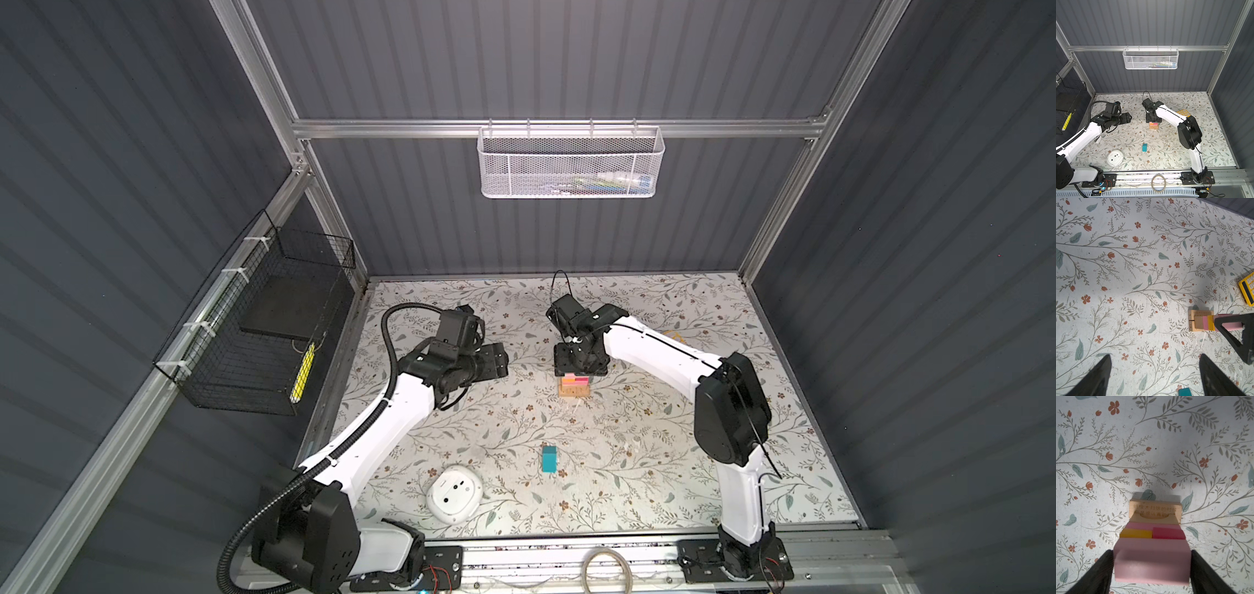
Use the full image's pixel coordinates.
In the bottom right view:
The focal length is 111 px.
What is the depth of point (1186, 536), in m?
0.176
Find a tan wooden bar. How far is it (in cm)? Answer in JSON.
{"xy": [1154, 507], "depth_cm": 15.7}
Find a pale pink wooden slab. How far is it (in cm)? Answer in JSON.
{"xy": [1152, 560], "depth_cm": 8.3}
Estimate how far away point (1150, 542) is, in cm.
9.2
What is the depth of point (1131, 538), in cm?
9.6
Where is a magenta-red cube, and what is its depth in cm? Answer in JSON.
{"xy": [1168, 533], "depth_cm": 10.3}
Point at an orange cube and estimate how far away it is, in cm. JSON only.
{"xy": [1135, 533], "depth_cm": 10.4}
